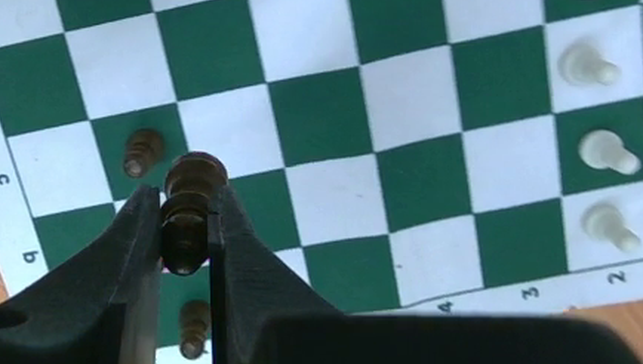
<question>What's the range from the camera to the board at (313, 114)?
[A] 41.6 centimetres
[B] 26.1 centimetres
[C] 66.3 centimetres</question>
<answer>B</answer>
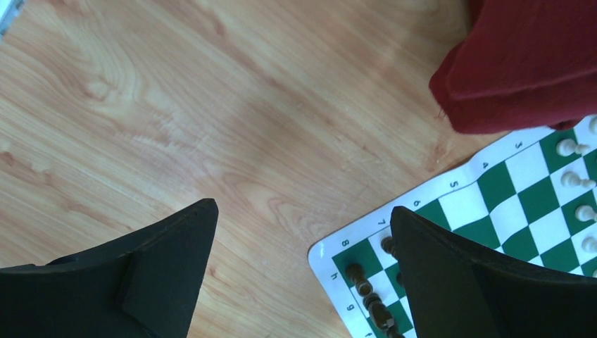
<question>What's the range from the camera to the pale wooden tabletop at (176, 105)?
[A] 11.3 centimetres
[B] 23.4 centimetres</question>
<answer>B</answer>
